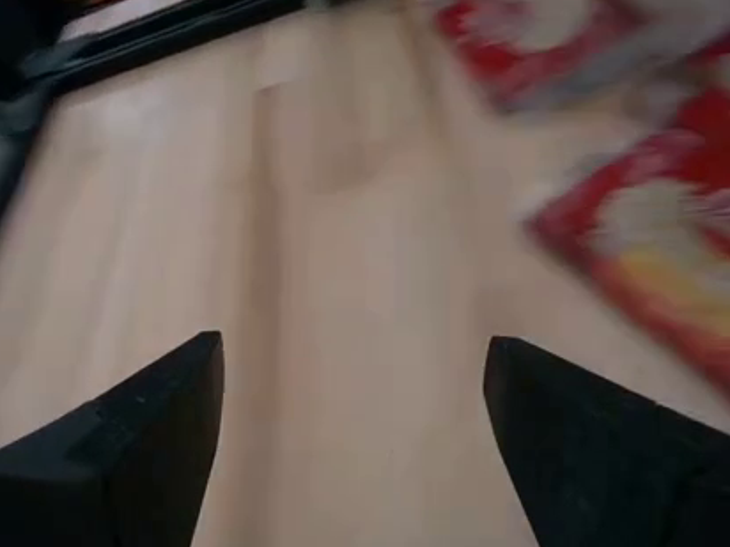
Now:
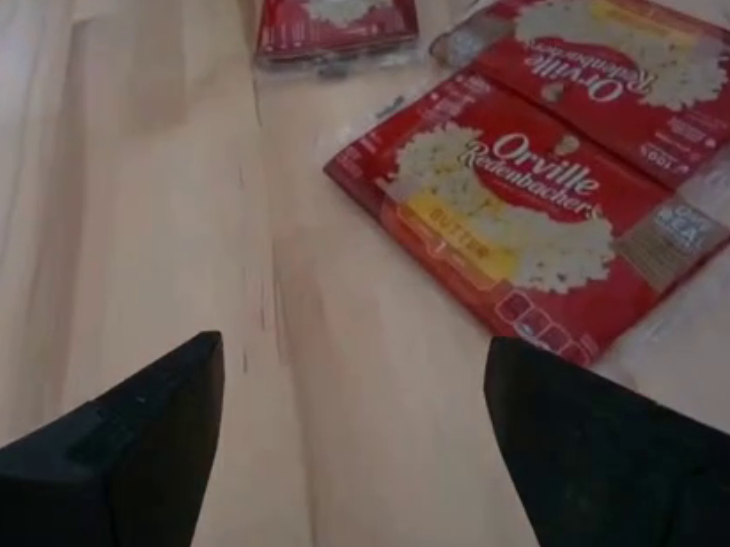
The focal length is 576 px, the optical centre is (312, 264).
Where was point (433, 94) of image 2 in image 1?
[632, 150]
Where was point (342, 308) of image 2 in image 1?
hidden
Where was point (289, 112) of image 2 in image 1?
[478, 169]
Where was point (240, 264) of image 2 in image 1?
[444, 318]
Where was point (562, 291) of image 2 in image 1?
out of view
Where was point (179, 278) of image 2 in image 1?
[385, 330]
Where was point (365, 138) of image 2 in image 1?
[567, 195]
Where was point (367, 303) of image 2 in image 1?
[583, 360]
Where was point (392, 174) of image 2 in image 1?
[599, 230]
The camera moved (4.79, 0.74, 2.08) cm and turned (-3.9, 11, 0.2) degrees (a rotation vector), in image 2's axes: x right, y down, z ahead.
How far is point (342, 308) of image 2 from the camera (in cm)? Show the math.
Same point in image 1: hidden, so can't triangulate
Depth ≈ 27.0 cm
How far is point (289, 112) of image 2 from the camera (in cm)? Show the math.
Same point in image 1: (478, 169)
Lens distortion: small
Corrected for the turn = (478, 169) rotated by (3.9, -11, -0.2) degrees = (364, 132)
Parallax in x = 364 - 289 = 75 px
Pixels from centre = 364 - 312 = 52 px
Depth = (focal length × move right - pixels from centre × move ahead) / parallax = (576 × 4.79 - 52 × 2.08) / 75 = (2759.04 - 108.16) / 75 = 2650.88 / 75 = 35.3 cm
